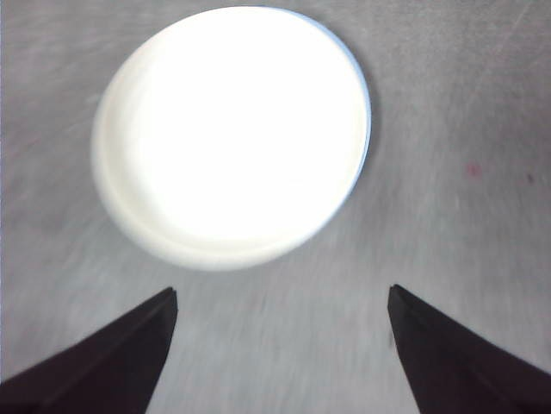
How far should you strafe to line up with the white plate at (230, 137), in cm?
4.4 cm to the left
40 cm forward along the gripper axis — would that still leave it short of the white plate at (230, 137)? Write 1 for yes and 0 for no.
0
